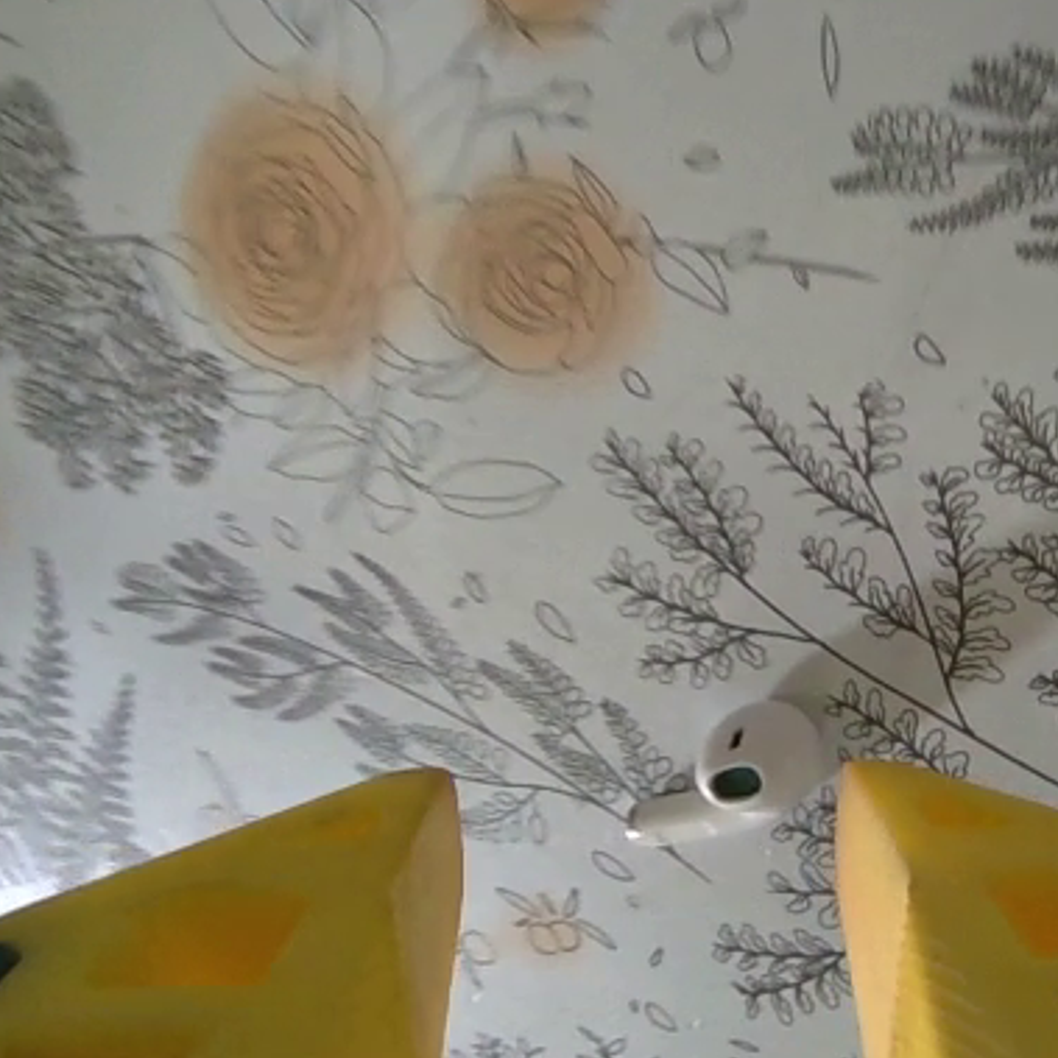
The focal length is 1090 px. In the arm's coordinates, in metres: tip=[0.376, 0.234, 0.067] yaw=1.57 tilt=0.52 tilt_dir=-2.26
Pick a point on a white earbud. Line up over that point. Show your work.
White earbud: pixel (760, 760)
Going straight down, the gripper lands at: (806, 638)
Error right in the picture ≈ -0.002 m
Error up in the picture ≈ -0.011 m
Picture right, in the arm's axes = (cos(yaw), sin(yaw)) = (cos(1.57), sin(1.57)) = (0.001, 1.000)
Picture up, in the arm's axes = (-sin(yaw), cos(yaw)) = (-1.000, 0.001)
Move = error right × picture right + error up × picture up = -0.002 × (0.001, 1.000) + (-0.011) × (-1.000, 0.001) = (0.011, -0.002) m
Goal = tip + move = (0.376, 0.234) + (0.011, -0.002) = (0.387, 0.232) m
Distance to move = √(0.011² + (-0.002)²) = 0.011 m
Lined up already (within 0.02 m)? 0.011 < 0.02, so yes
